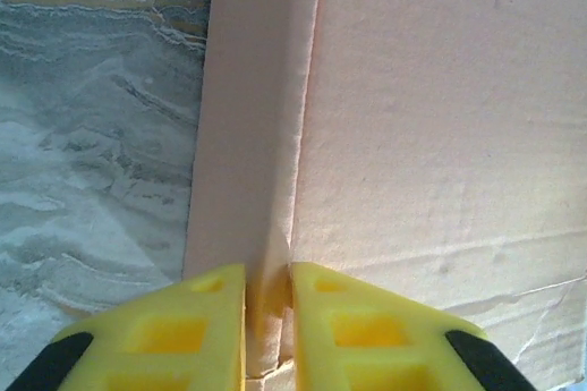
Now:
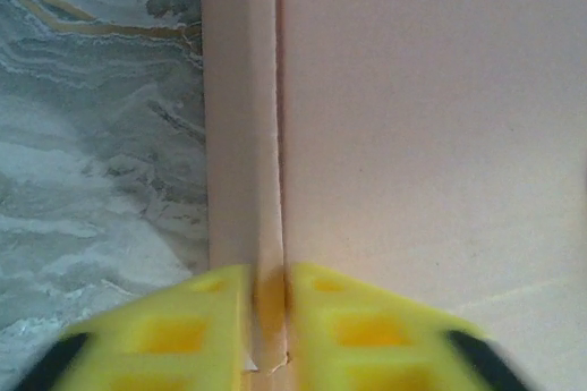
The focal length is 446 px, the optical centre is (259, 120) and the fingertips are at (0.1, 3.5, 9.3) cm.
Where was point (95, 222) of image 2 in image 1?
[55, 196]
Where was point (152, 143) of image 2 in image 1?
[117, 118]
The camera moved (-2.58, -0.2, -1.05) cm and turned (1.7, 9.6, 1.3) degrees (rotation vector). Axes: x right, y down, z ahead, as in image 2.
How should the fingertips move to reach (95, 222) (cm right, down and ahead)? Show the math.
In image 1: (55, 196)
Lens distortion: small
Corrected for the turn = (55, 196) rotated by (-1.7, -9.6, -1.3) degrees = (-43, 224)
Parallax in x = -43 − 95 = -138 px
Pixels from centre = -43 − 259 = -302 px
Depth = (focal length × move right − pixels from centre × move ahead) ÷ parallax = (446 × (-2.58) − (-302) × (-1.05)) ÷ (-138) = (-1150.68 − 317.1) ÷ (-138) = -1467.78 ÷ (-138) = 10.6 cm
Right of the camera = (x − centre x) × depth ÷ focal length = (95 − 259) × 10.6 ÷ 446 = -3.9 cm
Down from the camera = (y − centre y) × depth ÷ focal length = (222 − 120) × 10.6 ÷ 446 = 2.4 cm
From the fingertips = (right, down, depth) − fingertips = (-3.9, 2.4, 10.6) − (0.1, 3.5, 9.3) = (-4.0, -1.1, 1.3) cm
Would closing now pinch that exact spot? no
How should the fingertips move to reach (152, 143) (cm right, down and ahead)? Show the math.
In image 1: (117, 118)
Lens distortion: small
Corrected for the turn = (117, 118) rotated by (-1.7, -9.6, -1.3) degrees = (29, 136)
Parallax in x = 29 − 152 = -123 px
Pixels from centre = 29 − 259 = -230 px
Depth = (focal length × move right − pixels from centre × move ahead) ÷ parallax = (446 × (-2.58) − (-230) × (-1.05)) ÷ (-123) = (-1150.68 − 241.5) ÷ (-123) = -1392.18 ÷ (-123) = 11.3 cm
Right of the camera = (x − centre x) × depth ÷ focal length = (152 − 259) × 11.3 ÷ 446 = -2.7 cm
Down from the camera = (y − centre y) × depth ÷ focal length = (143 − 120) × 11.3 ÷ 446 = 0.6 cm
From the fingertips = (right, down, depth) − fingertips = (-2.7, 0.6, 11.3) − (0.1, 3.5, 9.3) = (-2.8, -2.9, 2.0) cm
Would closing now pinch that exact spot? no
